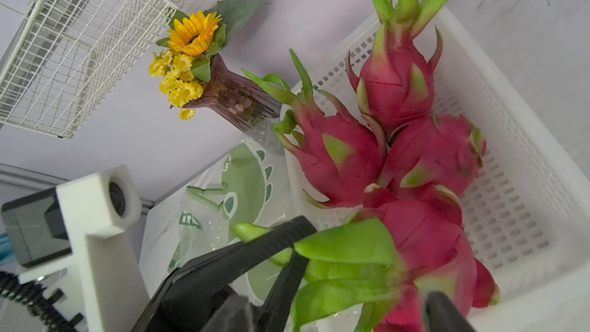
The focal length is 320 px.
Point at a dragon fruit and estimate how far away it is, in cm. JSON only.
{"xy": [439, 147], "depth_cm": 32.4}
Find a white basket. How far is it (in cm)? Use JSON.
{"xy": [535, 216], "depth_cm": 32.6}
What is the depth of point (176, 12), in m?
0.448
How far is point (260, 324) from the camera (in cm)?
18.2
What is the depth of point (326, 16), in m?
0.524
